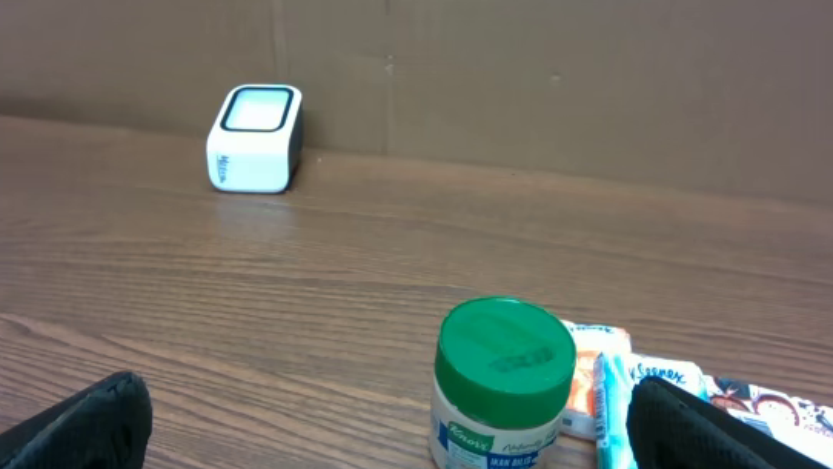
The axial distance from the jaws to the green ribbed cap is 0.111 metres.
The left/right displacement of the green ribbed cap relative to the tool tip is 0.053 metres right.
